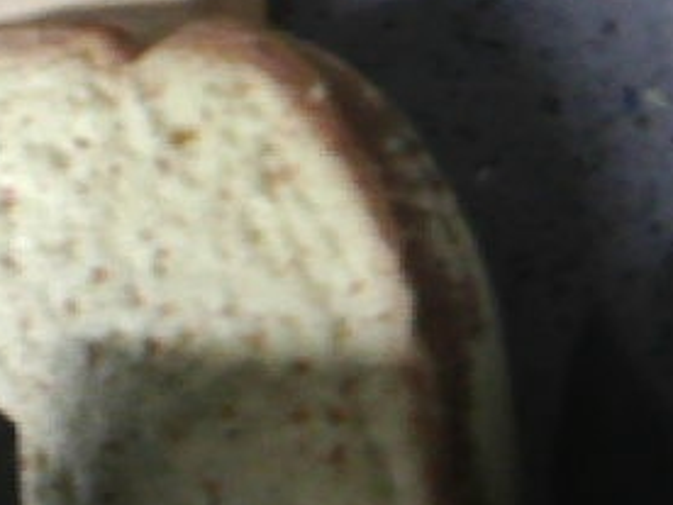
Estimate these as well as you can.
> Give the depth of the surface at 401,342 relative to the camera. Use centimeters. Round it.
12 centimeters from the camera.
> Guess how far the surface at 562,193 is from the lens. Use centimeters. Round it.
Looks like 14 centimeters.
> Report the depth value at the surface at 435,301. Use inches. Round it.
Around 5 inches.
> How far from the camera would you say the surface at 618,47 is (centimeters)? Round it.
It's 14 centimeters away.
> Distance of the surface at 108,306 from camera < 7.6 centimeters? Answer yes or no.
no
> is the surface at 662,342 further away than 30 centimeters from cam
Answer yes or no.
no
